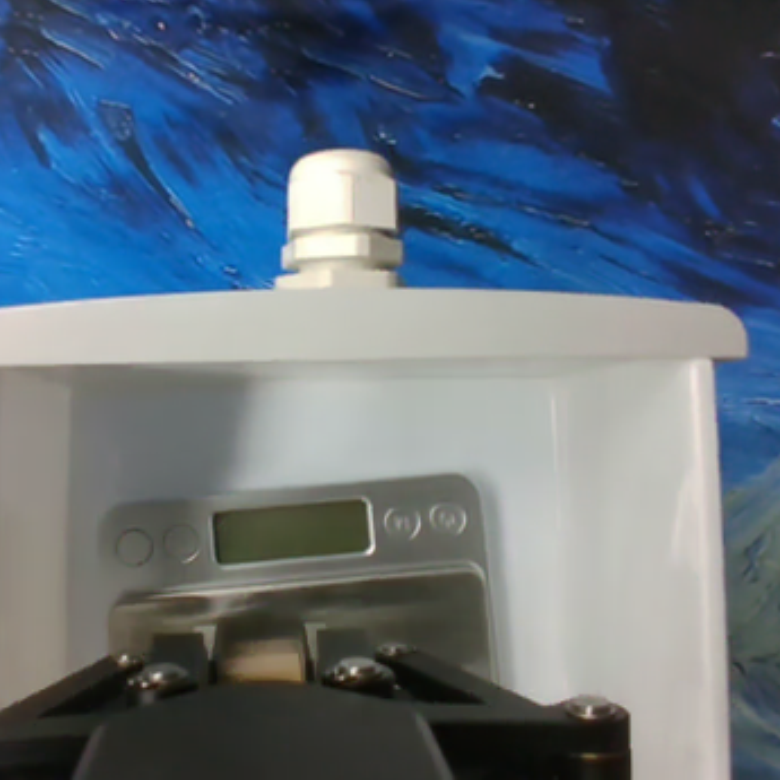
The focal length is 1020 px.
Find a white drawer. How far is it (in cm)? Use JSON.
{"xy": [326, 326], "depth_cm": 20.8}
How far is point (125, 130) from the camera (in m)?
0.398
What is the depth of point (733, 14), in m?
0.408
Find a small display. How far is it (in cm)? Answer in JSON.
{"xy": [295, 530], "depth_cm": 27.8}
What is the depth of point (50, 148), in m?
0.397
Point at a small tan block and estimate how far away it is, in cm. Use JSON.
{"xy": [261, 654], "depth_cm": 26.7}
